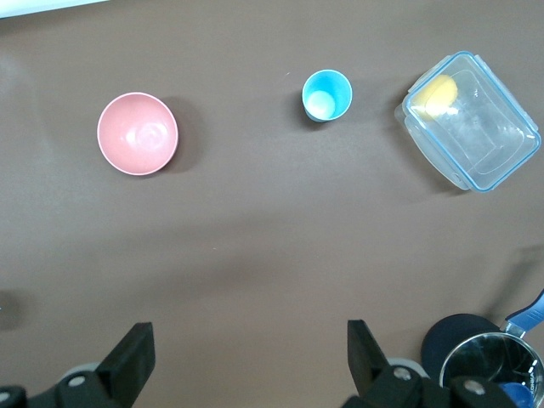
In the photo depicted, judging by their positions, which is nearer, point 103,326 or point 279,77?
point 279,77

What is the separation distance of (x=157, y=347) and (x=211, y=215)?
10.80 inches

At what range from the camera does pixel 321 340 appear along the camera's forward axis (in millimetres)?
619

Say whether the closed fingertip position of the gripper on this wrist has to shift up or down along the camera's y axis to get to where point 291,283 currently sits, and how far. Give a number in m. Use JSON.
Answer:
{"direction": "down", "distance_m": 0.085}

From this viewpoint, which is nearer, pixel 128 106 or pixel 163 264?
pixel 128 106

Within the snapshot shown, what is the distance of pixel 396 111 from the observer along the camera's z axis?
0.57 metres

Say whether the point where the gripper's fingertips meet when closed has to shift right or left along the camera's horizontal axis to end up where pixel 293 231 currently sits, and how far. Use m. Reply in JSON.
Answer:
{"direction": "right", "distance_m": 0.046}

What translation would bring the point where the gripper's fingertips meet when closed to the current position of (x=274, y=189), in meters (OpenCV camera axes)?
(0.011, -0.087, 0.430)

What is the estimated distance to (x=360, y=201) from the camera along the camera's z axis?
0.59 m

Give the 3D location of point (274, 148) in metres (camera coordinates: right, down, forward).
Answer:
(0.002, -0.102, 0.587)

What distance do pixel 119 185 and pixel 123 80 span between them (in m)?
0.19

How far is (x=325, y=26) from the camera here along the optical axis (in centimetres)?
56.6

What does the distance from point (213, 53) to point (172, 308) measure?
0.47 meters

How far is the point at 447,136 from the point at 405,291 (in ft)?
0.94

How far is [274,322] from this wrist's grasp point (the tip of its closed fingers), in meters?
0.48

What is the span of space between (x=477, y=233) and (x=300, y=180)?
0.34m

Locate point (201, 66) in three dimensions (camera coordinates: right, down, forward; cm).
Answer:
(-12.8, -24.3, 57.5)

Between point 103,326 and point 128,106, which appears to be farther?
point 103,326

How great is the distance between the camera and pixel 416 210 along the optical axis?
1.952 ft

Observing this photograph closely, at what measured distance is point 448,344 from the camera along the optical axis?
550 millimetres

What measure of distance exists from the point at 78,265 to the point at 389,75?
0.66m

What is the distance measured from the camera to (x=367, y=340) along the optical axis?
0.13 meters

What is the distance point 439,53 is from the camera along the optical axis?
569 millimetres

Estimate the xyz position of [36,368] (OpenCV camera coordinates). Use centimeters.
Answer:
(-45.7, 31.4, 62.7)

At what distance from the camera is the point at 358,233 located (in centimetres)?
59.9
